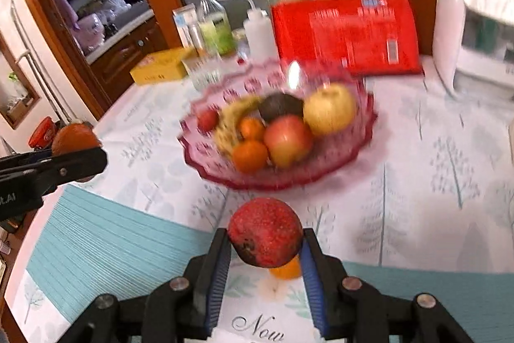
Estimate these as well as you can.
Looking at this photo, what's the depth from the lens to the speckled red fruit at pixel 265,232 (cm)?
The depth is 10.5 centimetres.
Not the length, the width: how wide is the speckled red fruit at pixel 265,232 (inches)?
Somewhere near 1.2 inches.
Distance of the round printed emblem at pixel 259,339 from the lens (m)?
I'd say 0.226 metres.
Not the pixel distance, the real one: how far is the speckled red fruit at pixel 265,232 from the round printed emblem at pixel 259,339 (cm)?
That's roughly 19.6 centimetres.
